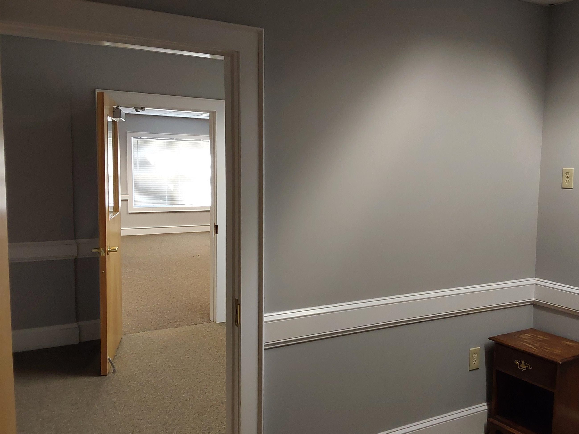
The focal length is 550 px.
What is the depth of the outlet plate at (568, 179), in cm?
315.0
